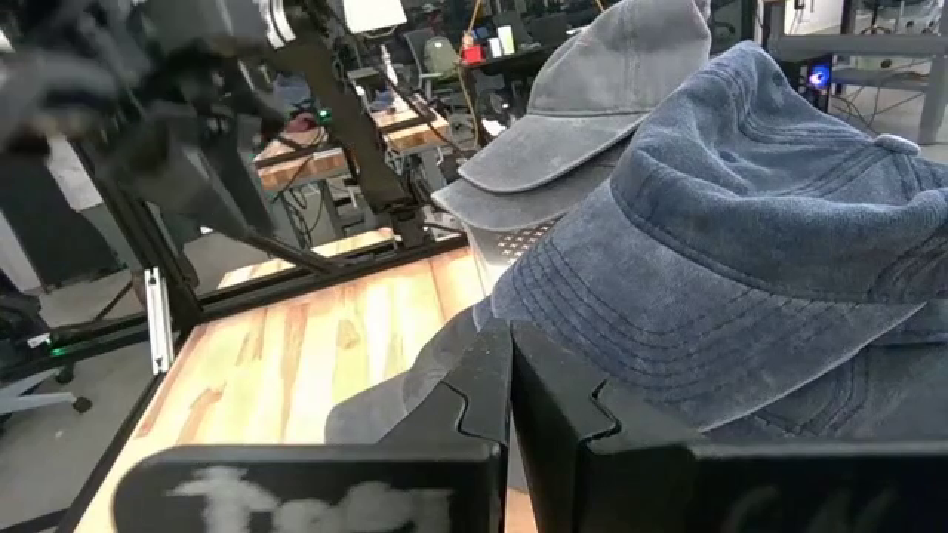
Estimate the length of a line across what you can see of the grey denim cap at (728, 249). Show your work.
Physical size ≈ 11.6 cm
Endpoints: (625, 155), (848, 359)
Apparent size = √((848 - 625)² + (359 - 155)²) = 302 px
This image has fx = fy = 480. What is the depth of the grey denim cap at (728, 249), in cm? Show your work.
Distance from the camera = focal length × physical size / apparent size = 480 × 11.6 / 302 = 18.4 cm
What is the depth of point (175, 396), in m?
0.59
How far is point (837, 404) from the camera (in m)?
0.19
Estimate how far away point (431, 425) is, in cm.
6.2
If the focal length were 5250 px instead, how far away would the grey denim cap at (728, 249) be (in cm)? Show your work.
Distance from the camera = focal length × physical size / apparent size = 5250 × 11.6 / 302 = 201.7 cm
